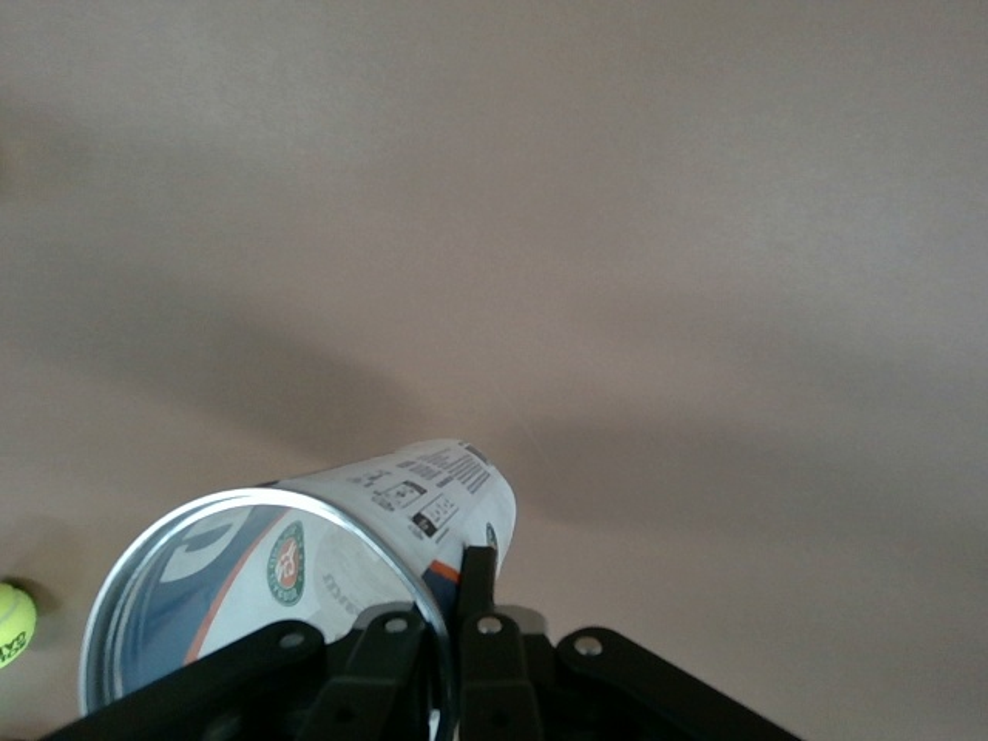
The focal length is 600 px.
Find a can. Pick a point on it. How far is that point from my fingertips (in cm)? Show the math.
Where the fingertips would meet: pixel (461, 603), depth ~ 16.4 cm
Can: pixel (320, 547), depth ~ 20.5 cm
Ahead = object depth - fingertip depth = 20.5 - 16.4 = 4.1 cm
Right of the fingertips ~ -5.1 cm
Down from the fingertips ~ -0.4 cm
Total distance = sqrt(ahead**2 + right**2 + down**2) = sqrt(4.1**2 + (-5.1)**2 + (-0.4)**2) = 6.6 cm
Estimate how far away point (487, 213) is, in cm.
38.3
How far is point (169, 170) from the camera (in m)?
0.381
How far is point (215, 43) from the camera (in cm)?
35.8
